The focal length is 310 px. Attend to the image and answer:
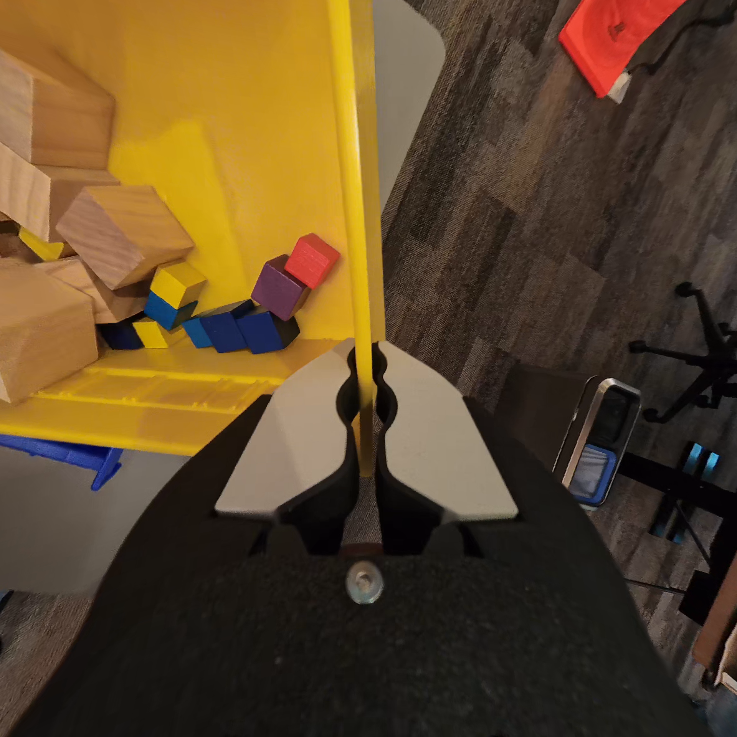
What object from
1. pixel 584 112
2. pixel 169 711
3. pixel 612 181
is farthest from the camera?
pixel 612 181

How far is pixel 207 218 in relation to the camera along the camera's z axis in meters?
0.18

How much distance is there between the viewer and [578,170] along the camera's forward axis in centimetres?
126.3

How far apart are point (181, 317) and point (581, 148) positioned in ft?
5.49

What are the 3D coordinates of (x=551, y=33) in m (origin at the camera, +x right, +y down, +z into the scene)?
(0.676, -1.237, 1.142)

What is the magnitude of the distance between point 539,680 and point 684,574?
2905mm

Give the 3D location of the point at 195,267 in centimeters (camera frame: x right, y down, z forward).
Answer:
(-10.8, -6.3, 19.4)

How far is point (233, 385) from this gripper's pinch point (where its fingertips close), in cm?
8.5

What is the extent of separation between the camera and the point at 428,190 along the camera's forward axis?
43.20 inches

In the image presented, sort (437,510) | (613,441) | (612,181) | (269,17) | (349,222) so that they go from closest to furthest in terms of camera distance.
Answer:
1. (437,510)
2. (349,222)
3. (269,17)
4. (613,441)
5. (612,181)

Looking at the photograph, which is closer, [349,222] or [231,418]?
[349,222]

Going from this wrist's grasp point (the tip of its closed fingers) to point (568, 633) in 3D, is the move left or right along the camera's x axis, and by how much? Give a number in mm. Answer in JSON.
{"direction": "right", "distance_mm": 29}

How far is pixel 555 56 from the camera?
116.0 centimetres

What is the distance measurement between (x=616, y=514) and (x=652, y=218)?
4.818 feet

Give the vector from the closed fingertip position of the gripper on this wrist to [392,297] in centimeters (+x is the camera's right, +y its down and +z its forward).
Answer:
(8.6, -24.7, 97.1)

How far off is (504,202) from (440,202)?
0.910 ft

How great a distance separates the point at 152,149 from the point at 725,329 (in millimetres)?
2492

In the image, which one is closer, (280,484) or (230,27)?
(280,484)

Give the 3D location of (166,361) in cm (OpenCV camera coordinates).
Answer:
(-13.0, -0.4, 19.8)

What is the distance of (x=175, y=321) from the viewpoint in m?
0.20

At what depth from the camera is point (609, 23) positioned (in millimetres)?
1075

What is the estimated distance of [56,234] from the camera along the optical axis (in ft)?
0.56

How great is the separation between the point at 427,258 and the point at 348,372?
1.13m

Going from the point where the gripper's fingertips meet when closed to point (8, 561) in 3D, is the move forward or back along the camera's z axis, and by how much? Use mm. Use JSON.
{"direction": "forward", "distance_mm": 173}

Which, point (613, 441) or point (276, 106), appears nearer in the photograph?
point (276, 106)

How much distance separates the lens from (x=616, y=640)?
0.05 meters

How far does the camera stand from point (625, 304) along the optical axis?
56.71 inches
